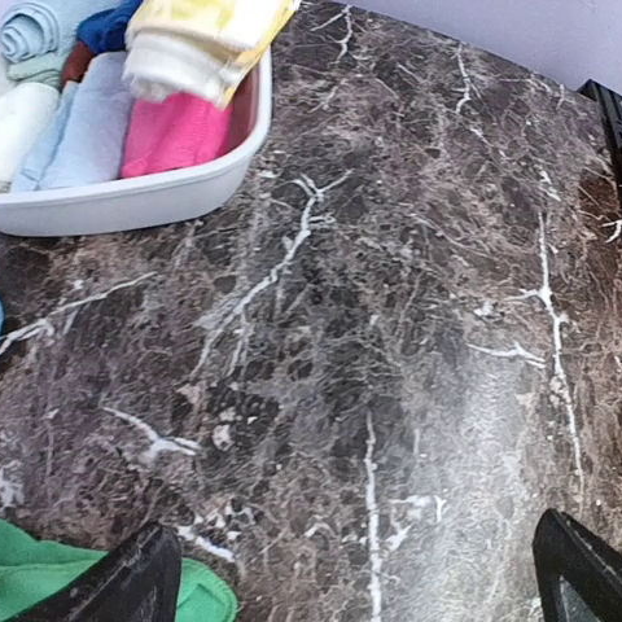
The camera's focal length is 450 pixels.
How far must the jaws travel forward to reach the level of the green towel near (0, 570)? Use cm. No need to be exact. Write numbers in words.
Answer:
three centimetres
How far forward, along the gripper's axis, is the white tub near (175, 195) from the tips of the jaws? Use cm. No need to be exact. Write numbers in words.
Answer:
twenty-three centimetres
how far should the hand go to the side and up or down to be in front of the green towel near (0, 570)
Use cm. No need to be exact. Write numbers in words.
Answer:
left twenty centimetres; down eleven centimetres
how much to move the arm left or right and up or down so it lines up with the white tub
Use cm. No need to be exact. Write numbers in words.
Answer:
left twelve centimetres; up five centimetres
